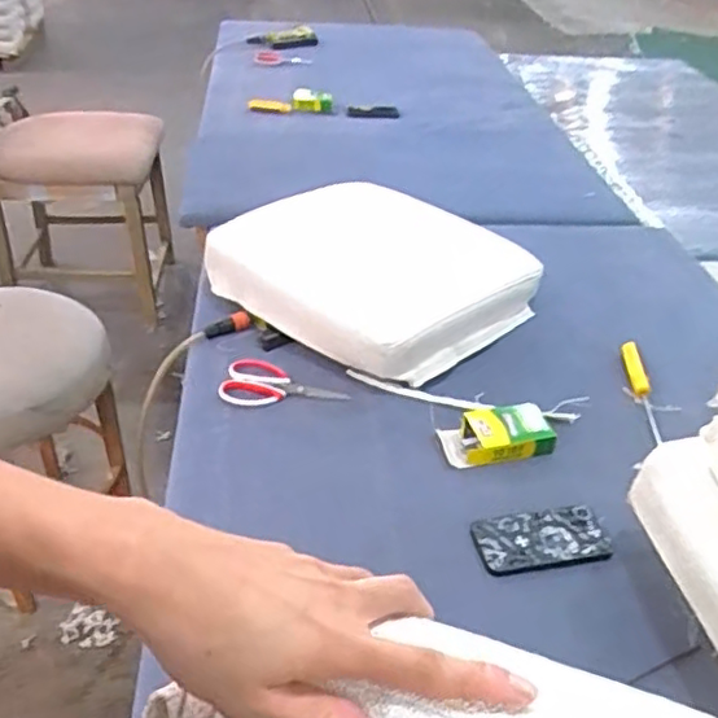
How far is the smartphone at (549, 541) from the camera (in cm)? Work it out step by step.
Edges: (476, 550), (605, 531)
Actual size across the line of sight ≈ 15.8 cm
Size in pixels = √((605 - 476)² + (550 - 531)²) = 130 px
Focal length ≈ 750 px
Depth = focal length × actual size / size in pixels = 750 × 15.8 / 130 = 91.2 cm
